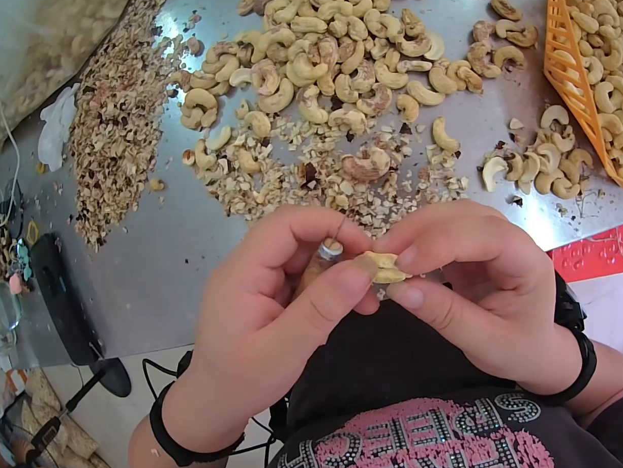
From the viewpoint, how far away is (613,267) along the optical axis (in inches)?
14.12

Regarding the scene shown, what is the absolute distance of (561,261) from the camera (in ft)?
1.251

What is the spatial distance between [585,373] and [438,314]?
0.483ft

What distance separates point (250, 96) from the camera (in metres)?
0.216

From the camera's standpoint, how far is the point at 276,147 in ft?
0.720

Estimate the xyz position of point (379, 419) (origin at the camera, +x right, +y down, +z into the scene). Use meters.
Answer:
(0.045, 0.137, 0.198)

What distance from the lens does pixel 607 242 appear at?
1.151ft

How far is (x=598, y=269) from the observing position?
370 mm

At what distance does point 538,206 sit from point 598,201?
0.065 meters

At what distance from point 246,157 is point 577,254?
0.503 m

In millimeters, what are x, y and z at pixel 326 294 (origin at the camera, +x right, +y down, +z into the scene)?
(6, 24, 123)

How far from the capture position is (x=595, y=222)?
0.585 ft

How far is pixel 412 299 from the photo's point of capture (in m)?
0.126

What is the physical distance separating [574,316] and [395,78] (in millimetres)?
223

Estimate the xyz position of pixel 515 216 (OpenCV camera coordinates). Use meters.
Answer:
(0.147, -0.015, 0.194)

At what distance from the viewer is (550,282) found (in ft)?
0.357

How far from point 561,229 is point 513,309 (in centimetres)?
13.1
